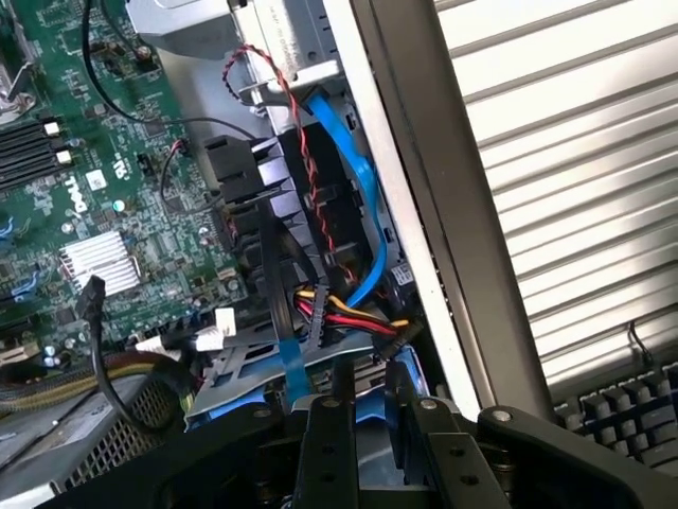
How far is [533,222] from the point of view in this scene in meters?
0.375

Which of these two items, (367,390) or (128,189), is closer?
(367,390)

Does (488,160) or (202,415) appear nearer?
(202,415)

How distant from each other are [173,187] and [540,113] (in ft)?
1.038

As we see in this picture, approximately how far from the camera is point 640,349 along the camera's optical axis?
394 millimetres

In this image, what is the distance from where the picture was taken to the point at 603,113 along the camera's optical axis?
0.370 m

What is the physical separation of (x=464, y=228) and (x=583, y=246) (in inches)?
10.28

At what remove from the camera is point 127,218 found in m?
0.317

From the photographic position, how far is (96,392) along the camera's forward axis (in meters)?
0.301

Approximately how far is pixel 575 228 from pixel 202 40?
34.2 centimetres

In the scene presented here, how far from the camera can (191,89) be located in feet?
1.051

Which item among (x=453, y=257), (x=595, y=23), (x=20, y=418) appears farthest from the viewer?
(x=595, y=23)

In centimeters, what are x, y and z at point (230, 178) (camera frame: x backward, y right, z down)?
(-25.1, -6.5, -4.8)

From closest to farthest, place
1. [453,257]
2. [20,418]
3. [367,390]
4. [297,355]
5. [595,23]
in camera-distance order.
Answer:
1. [297,355]
2. [453,257]
3. [367,390]
4. [20,418]
5. [595,23]

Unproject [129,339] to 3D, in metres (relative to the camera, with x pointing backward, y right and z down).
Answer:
(-0.312, -0.157, 0.061)

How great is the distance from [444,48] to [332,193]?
9.3 cm

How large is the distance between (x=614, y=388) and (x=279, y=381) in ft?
1.055

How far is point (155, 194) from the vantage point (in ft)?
1.041

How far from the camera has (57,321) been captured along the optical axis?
1.048 feet

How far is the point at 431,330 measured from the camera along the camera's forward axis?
0.618 ft

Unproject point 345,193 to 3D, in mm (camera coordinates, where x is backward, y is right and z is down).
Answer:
(-244, 4, -38)

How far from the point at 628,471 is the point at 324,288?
104 mm

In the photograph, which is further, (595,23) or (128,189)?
(595,23)
